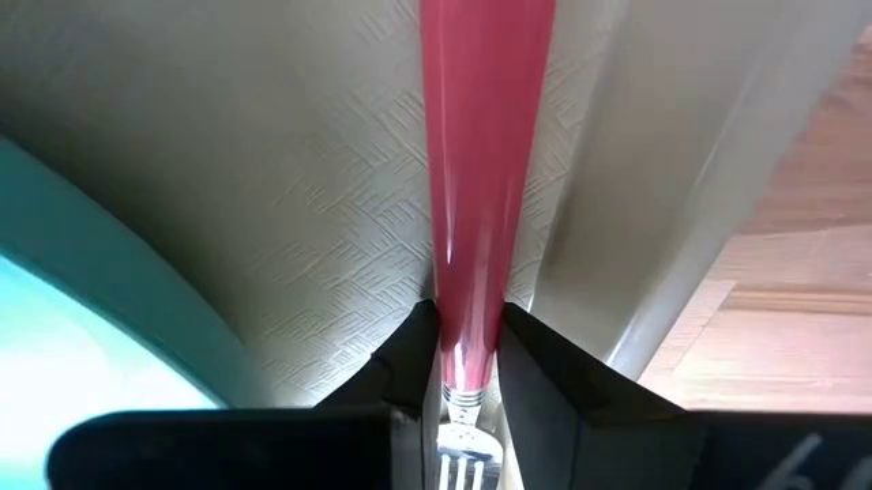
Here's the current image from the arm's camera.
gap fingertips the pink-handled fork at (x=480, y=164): 5 centimetres
